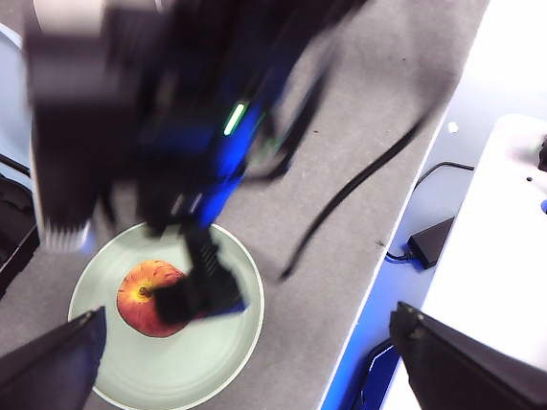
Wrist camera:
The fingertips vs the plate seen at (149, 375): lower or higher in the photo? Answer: The fingertips are higher in the photo.
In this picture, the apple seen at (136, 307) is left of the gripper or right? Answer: Left, as far as I can tell.
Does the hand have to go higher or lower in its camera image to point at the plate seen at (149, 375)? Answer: Down, as the camera sees it.
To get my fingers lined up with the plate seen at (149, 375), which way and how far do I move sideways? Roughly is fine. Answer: Roughly 4 in to the left.
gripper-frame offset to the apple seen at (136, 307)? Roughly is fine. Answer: Move 4 in to the left, 5 in down and 9 in forward.
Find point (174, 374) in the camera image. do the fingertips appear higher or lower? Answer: In the camera image, the fingertips appear higher than point (174, 374).
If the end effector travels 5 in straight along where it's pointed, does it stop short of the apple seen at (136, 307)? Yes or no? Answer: Yes.
